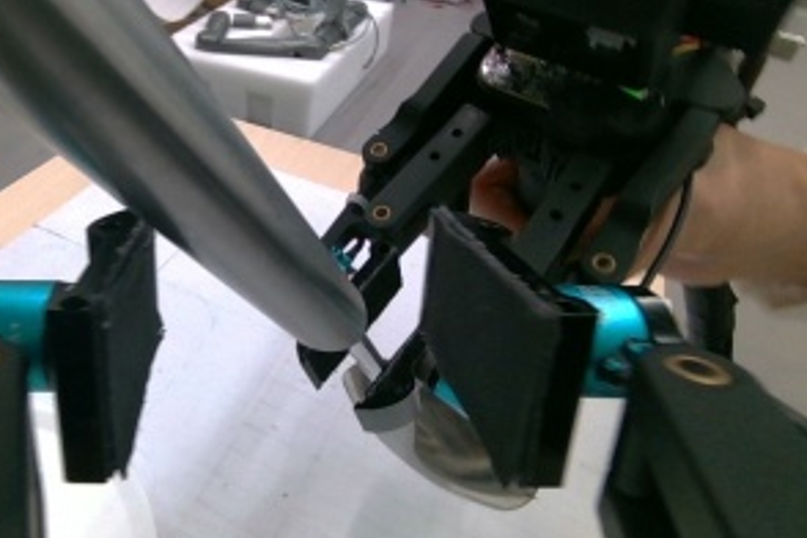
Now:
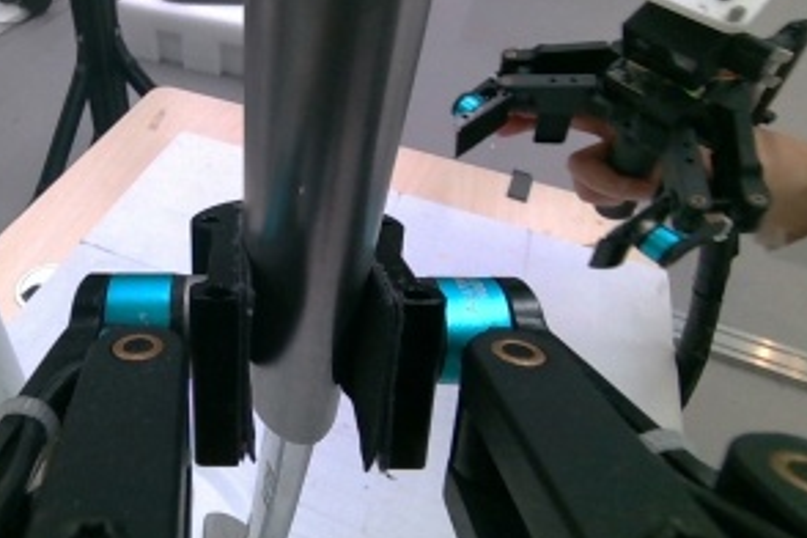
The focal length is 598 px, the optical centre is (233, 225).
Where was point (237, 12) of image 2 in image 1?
[266, 63]
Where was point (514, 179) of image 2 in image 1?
hidden
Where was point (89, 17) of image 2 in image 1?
hidden
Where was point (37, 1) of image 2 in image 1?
hidden
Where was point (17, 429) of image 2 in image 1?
on the gripper
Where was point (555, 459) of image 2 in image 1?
on the gripper
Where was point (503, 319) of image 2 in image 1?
on the gripper
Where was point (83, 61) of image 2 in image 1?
hidden
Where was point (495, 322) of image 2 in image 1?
on the gripper
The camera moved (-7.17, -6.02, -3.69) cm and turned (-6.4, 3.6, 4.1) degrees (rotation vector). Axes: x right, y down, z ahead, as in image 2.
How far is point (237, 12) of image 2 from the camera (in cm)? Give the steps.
Match in image 1: (266, 63)
Lens distortion: small
Without the rotation = (266, 63) rotated by (6.4, -3.6, -4.1) degrees = (214, -12)
Shift in y = -12 - 12 = -24 px
Pixels from centre = -12 - 225 = -237 px
Depth = (focal length * move down - pixels from centre * move ahead) / shift = (598 * (-6.02) - (-237) * (-3.69)) / (-24) = (-3599.96 - 874.53) / (-24) = -4474.49 / (-24) = 186.4 cm
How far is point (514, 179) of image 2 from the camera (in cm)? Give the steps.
Match in image 1: hidden, so can't triangulate
Depth by eye ≈ 65.4 cm
